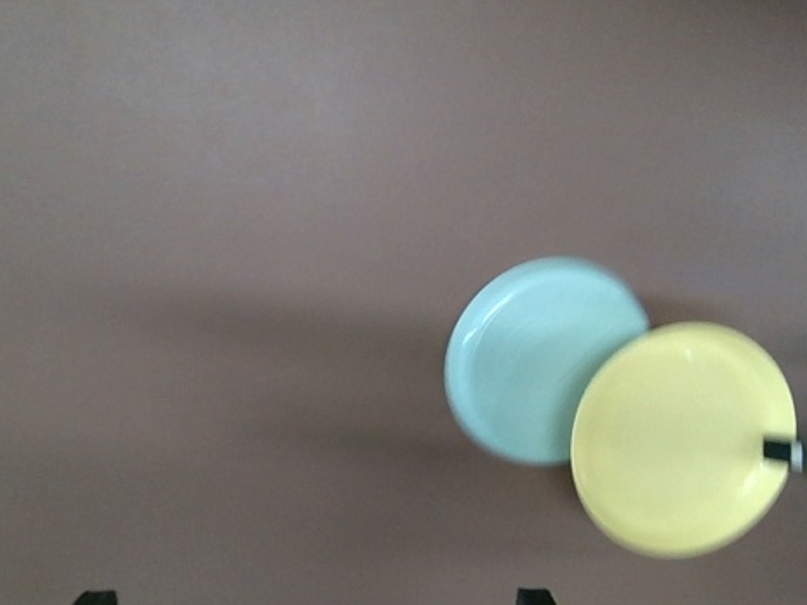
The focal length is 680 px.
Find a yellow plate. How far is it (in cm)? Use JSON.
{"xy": [677, 416], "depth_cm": 55.5}
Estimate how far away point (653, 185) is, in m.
0.553
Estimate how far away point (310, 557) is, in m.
0.613
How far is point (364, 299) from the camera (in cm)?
55.5
